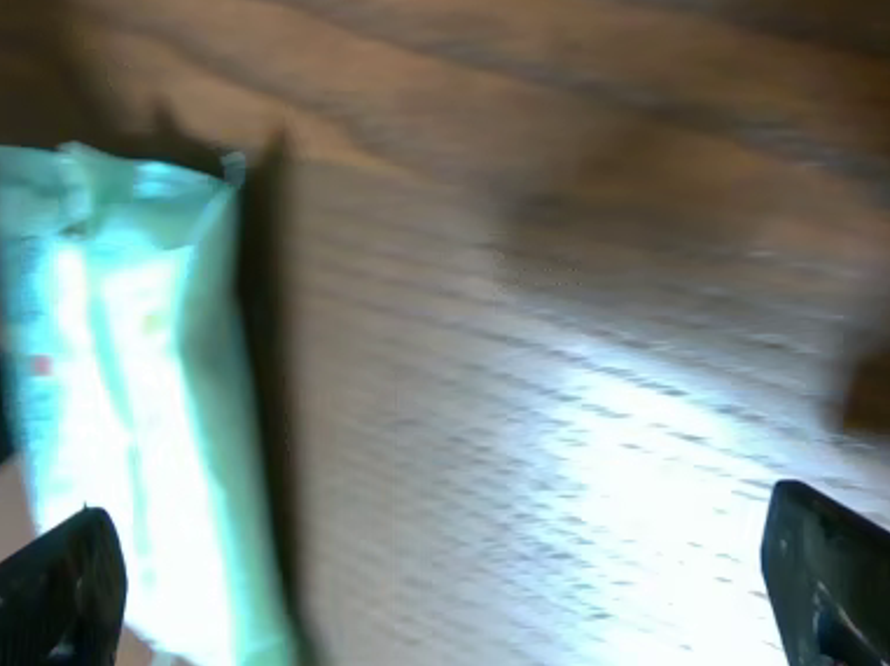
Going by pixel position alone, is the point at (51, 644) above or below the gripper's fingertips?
Below.
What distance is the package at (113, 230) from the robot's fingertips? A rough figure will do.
About 10 cm.
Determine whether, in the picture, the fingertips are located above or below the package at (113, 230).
Below.
